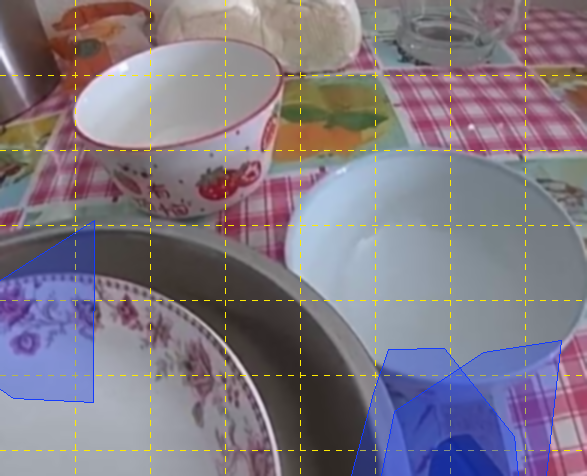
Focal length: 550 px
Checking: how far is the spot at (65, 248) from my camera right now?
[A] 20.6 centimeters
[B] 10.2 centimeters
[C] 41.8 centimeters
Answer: A
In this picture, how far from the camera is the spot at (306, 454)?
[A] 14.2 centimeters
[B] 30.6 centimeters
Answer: A
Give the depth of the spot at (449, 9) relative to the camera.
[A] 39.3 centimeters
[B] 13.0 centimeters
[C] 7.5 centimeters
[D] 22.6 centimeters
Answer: A
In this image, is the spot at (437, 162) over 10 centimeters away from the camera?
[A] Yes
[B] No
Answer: A
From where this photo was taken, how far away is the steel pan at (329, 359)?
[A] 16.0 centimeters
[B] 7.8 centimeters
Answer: A
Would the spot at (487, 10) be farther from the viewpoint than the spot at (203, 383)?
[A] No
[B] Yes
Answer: B
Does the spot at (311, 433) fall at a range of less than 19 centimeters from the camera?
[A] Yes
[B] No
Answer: A
